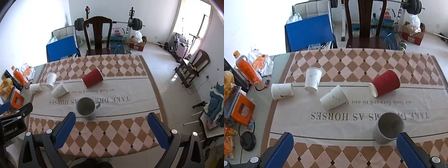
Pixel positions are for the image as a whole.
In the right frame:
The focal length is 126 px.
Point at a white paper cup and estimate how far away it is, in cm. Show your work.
Pixel: (333, 97)
Opposite edges: (322, 105), (344, 92)
Apparent span = √((344 - 322)² + (105 - 92)²) = 26 px
Actual span ≈ 9.1 cm
Distance = focal length × actual span / apparent span = 126 × 9.1 / 26 = 44.1 cm
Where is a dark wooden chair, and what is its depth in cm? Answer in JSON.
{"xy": [364, 18], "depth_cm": 111.4}
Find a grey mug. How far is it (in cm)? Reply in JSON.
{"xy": [388, 128], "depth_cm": 40.3}
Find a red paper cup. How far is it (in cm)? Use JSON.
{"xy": [386, 82], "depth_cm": 46.1}
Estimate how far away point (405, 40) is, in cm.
191.8
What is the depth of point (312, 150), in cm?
41.5
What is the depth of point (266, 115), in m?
0.49
